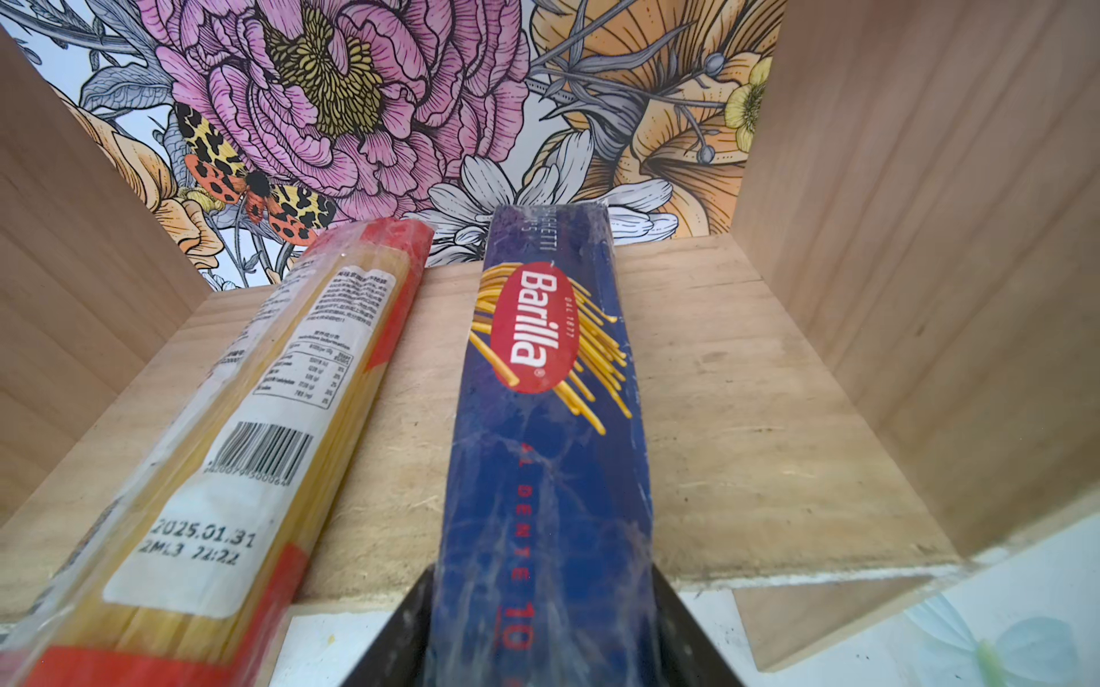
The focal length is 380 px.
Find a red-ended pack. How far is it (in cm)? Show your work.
Pixel: (285, 417)
Edge pixels: (172, 424), (318, 536)
Size in pixels = √((318 - 172)² + (536 - 424)²) = 184 px
Actual size ≈ 7.2 cm
Depth = focal length × actual size / size in pixels = 380 × 7.2 / 184 = 14.9 cm
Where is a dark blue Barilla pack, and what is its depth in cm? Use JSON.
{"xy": [547, 368], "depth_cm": 11.1}
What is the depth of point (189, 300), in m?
0.262
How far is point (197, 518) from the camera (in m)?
0.122
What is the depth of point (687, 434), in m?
0.162
